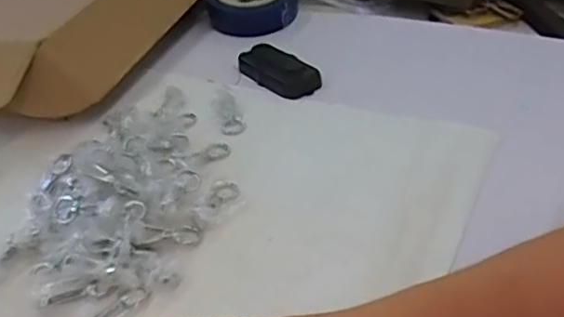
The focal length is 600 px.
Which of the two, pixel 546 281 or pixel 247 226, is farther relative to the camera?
pixel 247 226

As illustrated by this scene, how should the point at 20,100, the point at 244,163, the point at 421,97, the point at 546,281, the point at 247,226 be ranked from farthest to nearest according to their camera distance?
the point at 421,97 → the point at 20,100 → the point at 244,163 → the point at 247,226 → the point at 546,281

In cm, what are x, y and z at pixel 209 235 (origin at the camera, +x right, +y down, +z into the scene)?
(-5.9, 6.3, 48.9)

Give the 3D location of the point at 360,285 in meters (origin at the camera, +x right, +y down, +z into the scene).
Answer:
(0.057, 0.092, 0.433)

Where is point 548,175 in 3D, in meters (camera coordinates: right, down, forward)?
(0.374, 0.024, 0.843)

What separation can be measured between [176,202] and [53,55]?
221 mm

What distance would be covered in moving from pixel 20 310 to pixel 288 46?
0.54 metres

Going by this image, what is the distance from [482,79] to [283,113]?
303 mm

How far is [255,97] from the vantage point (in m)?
0.64

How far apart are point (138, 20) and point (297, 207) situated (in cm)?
34.6

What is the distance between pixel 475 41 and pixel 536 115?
0.465 feet

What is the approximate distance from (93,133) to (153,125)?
0.07m

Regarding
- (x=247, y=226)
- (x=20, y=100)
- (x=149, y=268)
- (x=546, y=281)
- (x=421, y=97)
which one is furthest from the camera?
(x=421, y=97)

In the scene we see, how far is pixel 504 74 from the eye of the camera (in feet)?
2.46

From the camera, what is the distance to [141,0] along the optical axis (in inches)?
28.47

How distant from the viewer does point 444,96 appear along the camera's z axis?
815 mm

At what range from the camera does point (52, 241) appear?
1.567 feet

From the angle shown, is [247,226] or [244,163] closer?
[247,226]

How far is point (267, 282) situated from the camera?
46.1cm

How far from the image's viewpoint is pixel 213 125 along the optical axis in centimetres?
60.1

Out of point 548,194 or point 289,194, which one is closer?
point 289,194

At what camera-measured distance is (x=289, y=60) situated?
674 mm

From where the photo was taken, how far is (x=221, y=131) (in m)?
0.60
